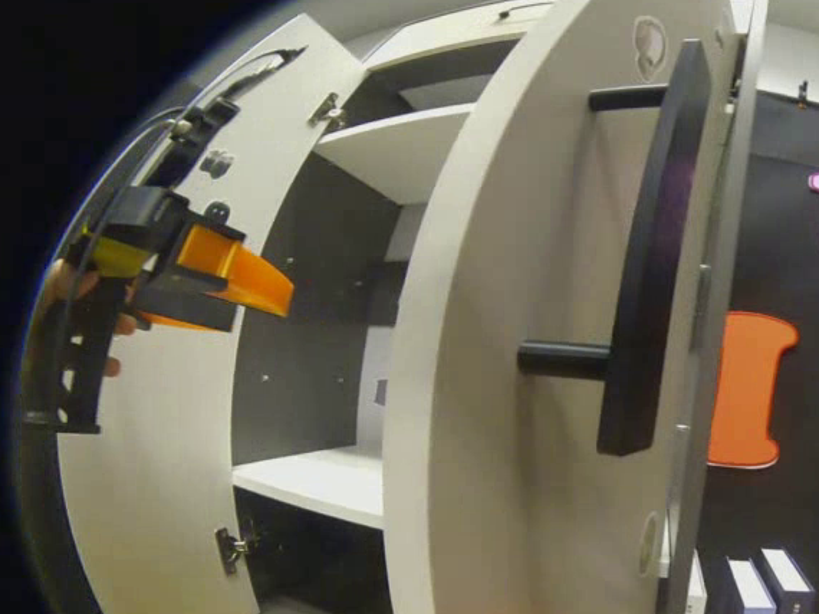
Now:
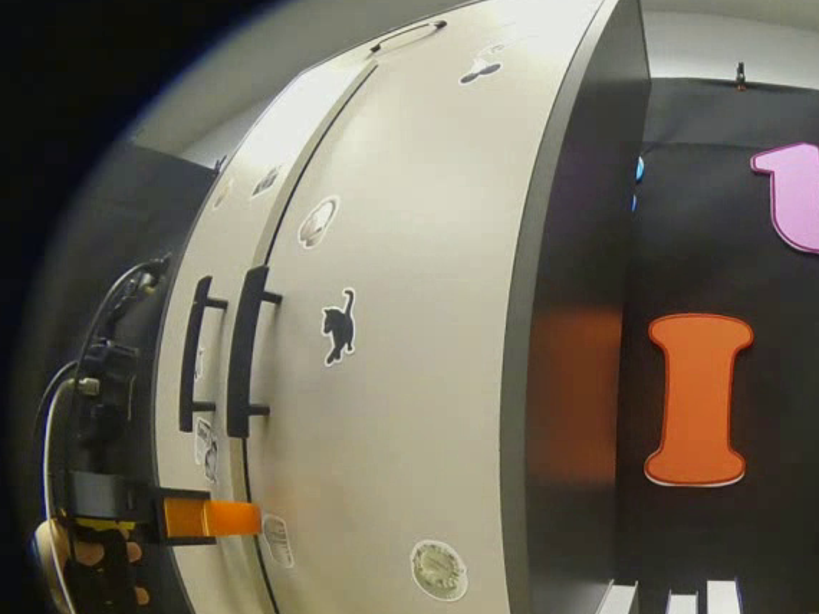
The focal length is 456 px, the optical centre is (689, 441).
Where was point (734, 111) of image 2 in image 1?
[794, 128]
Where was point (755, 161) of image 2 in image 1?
[812, 180]
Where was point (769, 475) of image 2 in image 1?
[796, 463]
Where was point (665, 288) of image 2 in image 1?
hidden
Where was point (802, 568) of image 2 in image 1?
[817, 548]
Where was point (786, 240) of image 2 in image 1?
out of view
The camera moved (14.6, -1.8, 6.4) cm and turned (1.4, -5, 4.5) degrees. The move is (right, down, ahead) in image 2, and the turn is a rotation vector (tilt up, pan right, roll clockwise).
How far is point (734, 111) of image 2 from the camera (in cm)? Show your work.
Same point in image 1: (794, 128)
Lens distortion: too large to triangulate
Depth by eye ≈ 69.6 cm
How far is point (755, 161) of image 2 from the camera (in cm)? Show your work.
Same point in image 1: (812, 180)
Lens distortion: too large to triangulate
Depth by eye ≈ 70.4 cm
